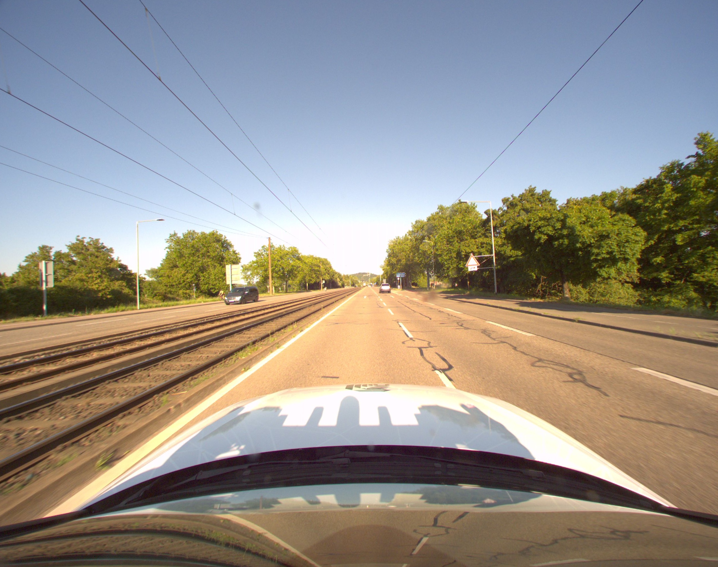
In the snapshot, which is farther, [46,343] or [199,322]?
[199,322]

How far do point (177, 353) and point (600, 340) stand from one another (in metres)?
10.6

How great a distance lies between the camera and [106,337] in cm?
898

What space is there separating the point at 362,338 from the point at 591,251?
13304 millimetres

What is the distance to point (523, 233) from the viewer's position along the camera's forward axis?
51.3 ft

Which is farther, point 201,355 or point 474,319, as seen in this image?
point 474,319

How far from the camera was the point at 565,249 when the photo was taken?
14.2m

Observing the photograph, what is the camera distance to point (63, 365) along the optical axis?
643 centimetres

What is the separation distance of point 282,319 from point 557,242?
49.2ft

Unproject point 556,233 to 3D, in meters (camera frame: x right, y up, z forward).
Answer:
(10.35, 2.58, 14.43)

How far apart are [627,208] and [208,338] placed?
36552mm

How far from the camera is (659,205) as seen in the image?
67.8 ft

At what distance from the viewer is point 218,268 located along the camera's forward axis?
59.4 metres

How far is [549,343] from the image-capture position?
6.64 m

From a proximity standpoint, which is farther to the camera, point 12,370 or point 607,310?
point 607,310

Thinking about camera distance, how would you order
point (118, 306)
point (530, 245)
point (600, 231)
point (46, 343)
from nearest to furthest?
point (46, 343), point (600, 231), point (530, 245), point (118, 306)

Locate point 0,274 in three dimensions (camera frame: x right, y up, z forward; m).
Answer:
(-22.25, 0.47, 16.44)

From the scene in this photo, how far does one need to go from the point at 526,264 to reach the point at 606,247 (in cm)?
683

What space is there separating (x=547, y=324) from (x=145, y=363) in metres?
11.6

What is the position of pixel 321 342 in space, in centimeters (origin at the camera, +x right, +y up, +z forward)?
(-116, -160, 724)

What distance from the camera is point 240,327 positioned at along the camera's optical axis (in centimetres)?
1128

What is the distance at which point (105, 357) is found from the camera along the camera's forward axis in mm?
6487

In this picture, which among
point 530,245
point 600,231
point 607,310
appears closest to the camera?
point 607,310
